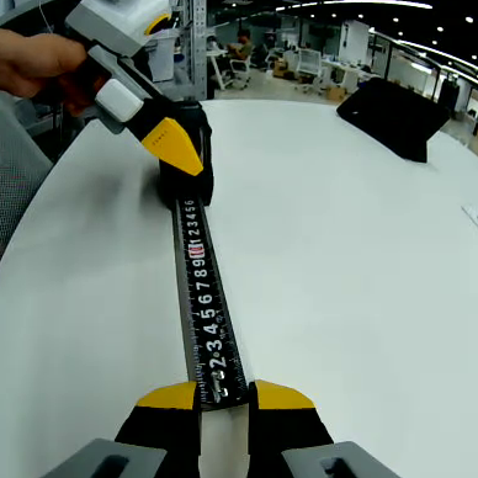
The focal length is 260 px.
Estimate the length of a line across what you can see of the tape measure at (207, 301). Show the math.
Actual span ≈ 2.4 cm
Endpoints: (181, 308), (224, 297)
Span in the image = √((224 - 181)² + (308 - 297)²) = 44 px
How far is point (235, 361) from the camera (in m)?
0.12
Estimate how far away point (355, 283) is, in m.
0.17
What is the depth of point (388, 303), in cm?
16.1
